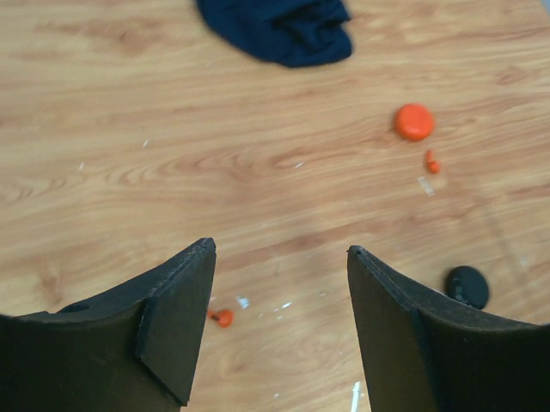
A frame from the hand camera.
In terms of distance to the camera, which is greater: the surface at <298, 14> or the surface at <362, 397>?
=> The surface at <298, 14>.
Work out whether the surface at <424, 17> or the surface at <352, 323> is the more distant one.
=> The surface at <424, 17>.
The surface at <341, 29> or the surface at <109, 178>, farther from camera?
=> The surface at <341, 29>.
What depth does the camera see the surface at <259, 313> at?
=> Approx. 317 millimeters.
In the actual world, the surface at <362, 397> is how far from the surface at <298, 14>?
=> Approx. 416 millimeters.
